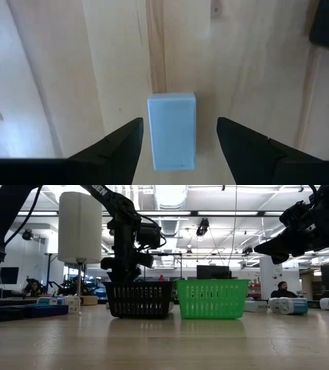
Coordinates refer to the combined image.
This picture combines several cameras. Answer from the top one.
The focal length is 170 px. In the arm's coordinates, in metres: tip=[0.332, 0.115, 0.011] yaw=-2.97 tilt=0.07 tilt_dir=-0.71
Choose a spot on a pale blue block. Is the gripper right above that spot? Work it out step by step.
Pale blue block: at (172, 130)
Spot straight below the gripper: (180, 115)
Error right in the image ≈ -0.005 m
Error up in the image ≈ -0.012 m
Image right, in the arm's axes = (cos(yaw), sin(yaw)) = (cos(-2.97), sin(-2.97)) = (-0.985, -0.171)
Image up, in the arm's axes = (-sin(yaw), cos(yaw)) = (0.171, -0.985)
Move = error right × image right + error up × image up = -0.005 × (-0.985, -0.171) + (-0.012) × (0.171, -0.985) = (0.003, 0.013) m
New position = tip + move = (0.332, 0.115) + (0.003, 0.013) = (0.335, 0.128) m
Length of the move = √(0.003² + 0.013²) = 0.013 m
Lined up (within 0.02 m)? 0.013 < 0.02, so yes
